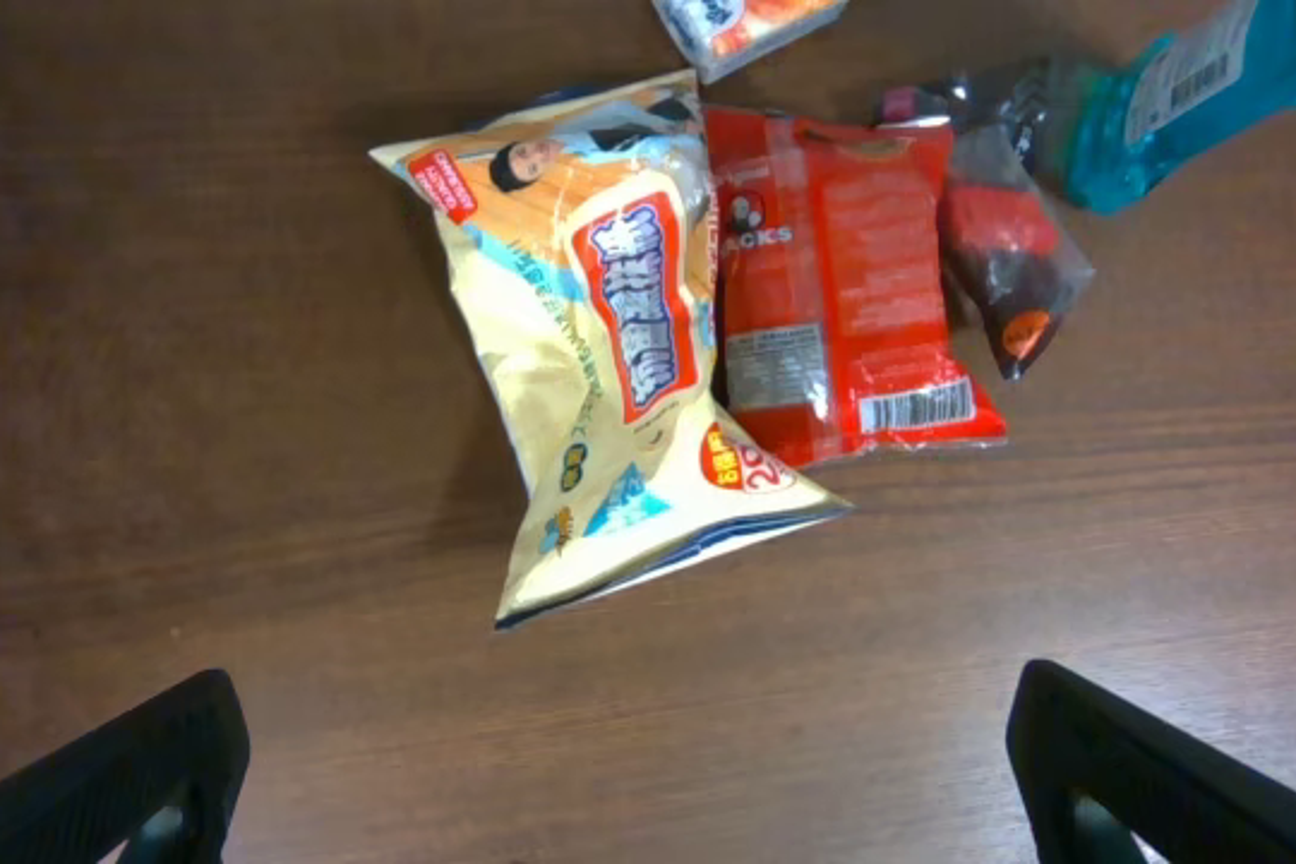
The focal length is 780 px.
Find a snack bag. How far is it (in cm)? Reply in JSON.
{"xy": [565, 190], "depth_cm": 28.4}
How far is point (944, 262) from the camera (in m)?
0.356
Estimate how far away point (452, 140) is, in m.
0.288
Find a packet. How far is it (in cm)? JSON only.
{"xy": [723, 37], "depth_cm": 32.7}
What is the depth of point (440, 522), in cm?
32.1
